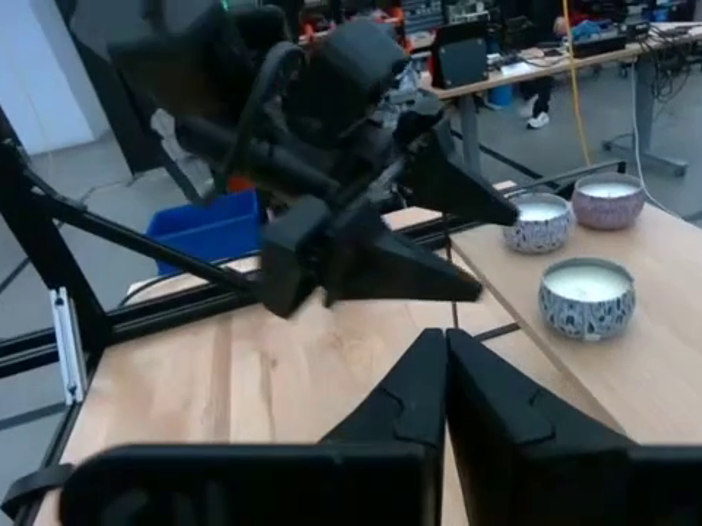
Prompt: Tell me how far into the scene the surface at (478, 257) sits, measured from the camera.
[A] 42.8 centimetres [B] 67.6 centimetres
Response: [A] 42.8 centimetres

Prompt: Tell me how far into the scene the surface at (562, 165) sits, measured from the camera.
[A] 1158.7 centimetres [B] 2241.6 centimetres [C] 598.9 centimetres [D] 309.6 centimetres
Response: [D] 309.6 centimetres

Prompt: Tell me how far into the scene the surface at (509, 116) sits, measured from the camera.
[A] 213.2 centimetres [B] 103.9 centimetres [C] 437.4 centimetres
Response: [C] 437.4 centimetres

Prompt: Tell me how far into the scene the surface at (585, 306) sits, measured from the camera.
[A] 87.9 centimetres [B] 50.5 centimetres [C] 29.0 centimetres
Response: [C] 29.0 centimetres

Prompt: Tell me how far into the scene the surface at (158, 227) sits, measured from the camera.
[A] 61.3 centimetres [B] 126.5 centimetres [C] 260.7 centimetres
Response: [C] 260.7 centimetres

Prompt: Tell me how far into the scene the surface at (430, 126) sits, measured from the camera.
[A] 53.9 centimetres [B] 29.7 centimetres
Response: [B] 29.7 centimetres

